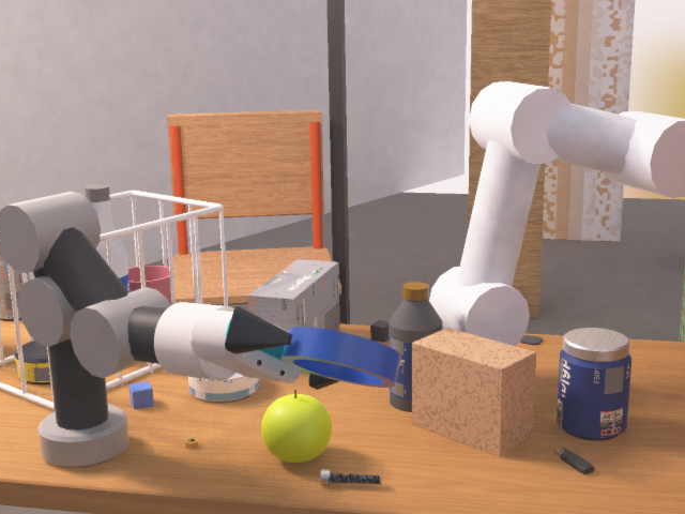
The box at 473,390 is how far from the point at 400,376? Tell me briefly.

Close to 12 centimetres.

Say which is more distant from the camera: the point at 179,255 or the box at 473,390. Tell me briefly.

the point at 179,255

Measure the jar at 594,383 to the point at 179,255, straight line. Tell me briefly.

Looks like 182 centimetres.

